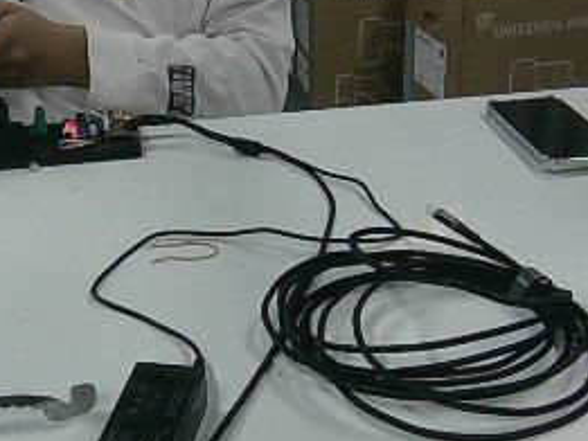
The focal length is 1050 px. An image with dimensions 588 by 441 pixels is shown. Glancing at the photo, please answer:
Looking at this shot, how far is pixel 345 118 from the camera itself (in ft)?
3.54

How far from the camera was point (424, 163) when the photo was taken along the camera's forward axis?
38.40 inches

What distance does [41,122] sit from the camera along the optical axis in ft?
3.36

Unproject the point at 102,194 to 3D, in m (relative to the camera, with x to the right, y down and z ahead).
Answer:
(-0.169, -0.023, 0.924)

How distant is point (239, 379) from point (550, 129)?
48.4 centimetres

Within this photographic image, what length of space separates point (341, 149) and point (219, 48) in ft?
1.01

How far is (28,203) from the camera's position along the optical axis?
2.992ft

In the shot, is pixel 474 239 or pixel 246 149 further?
pixel 246 149

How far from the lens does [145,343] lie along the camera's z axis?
0.71 meters

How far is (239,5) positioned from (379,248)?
0.59m

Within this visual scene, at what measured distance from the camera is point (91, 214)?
89.2 centimetres

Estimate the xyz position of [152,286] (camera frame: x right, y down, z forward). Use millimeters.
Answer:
(-106, 50, 782)

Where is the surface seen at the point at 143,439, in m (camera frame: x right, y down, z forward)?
(-0.084, 0.122, 0.573)

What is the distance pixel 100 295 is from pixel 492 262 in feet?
0.95

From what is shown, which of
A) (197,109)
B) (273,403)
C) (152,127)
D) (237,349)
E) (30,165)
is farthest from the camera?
(197,109)

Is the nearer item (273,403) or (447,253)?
(273,403)

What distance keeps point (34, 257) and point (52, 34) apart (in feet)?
1.31

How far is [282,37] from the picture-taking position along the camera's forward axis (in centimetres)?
133.7

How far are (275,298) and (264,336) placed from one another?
51 millimetres

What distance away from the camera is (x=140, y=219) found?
88.2cm

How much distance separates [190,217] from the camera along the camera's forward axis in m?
0.89

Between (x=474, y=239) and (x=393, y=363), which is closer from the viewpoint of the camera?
(x=393, y=363)

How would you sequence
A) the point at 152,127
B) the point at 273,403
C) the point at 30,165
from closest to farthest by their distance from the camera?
the point at 273,403
the point at 30,165
the point at 152,127
